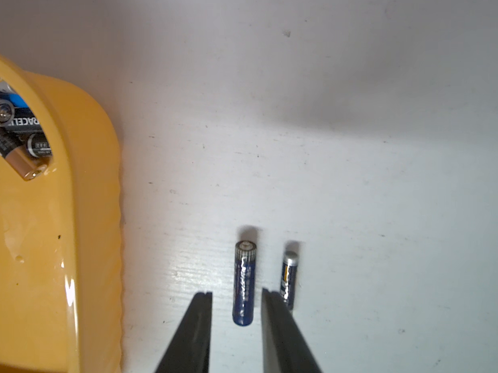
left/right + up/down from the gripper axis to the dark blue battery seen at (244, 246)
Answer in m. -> 0.007 metres to the right, then 0.032 metres down
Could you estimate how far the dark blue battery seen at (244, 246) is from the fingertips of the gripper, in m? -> 0.068 metres
